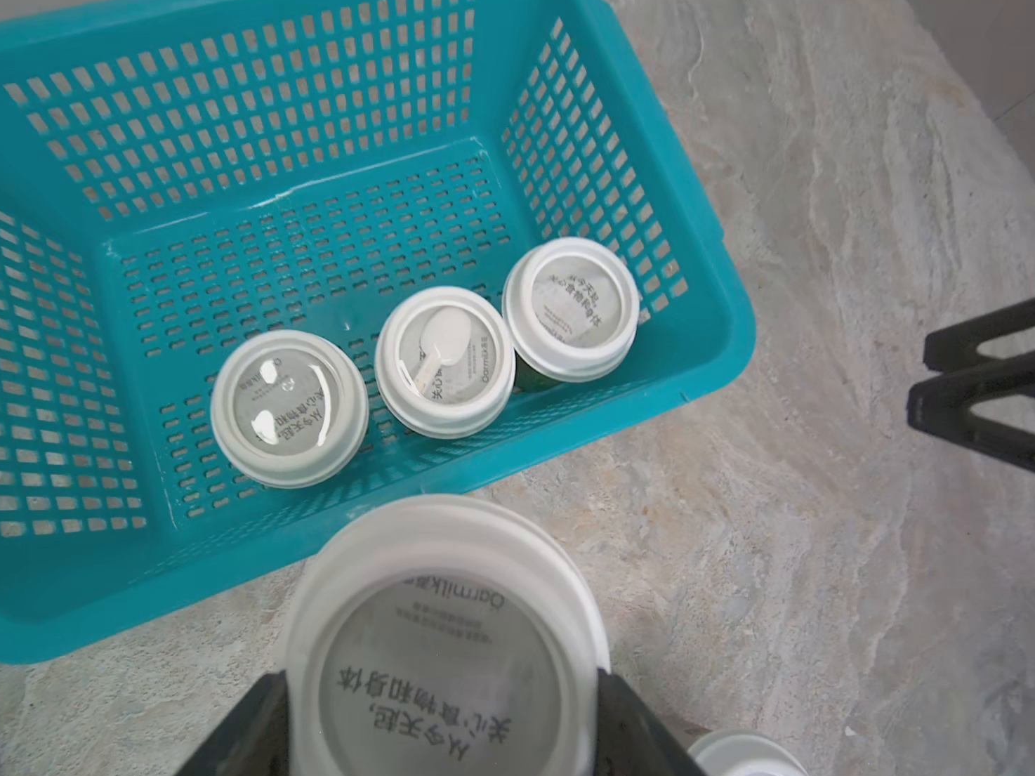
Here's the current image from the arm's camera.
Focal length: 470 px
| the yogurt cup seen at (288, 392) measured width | 6.8 cm |
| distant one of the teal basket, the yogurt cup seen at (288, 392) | The teal basket |
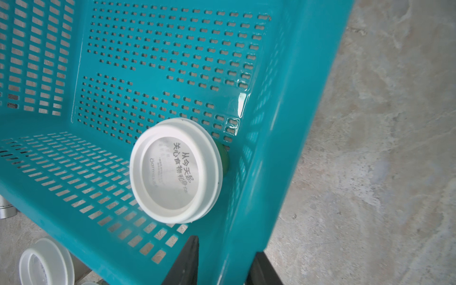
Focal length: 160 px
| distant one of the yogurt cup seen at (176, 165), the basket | The basket |
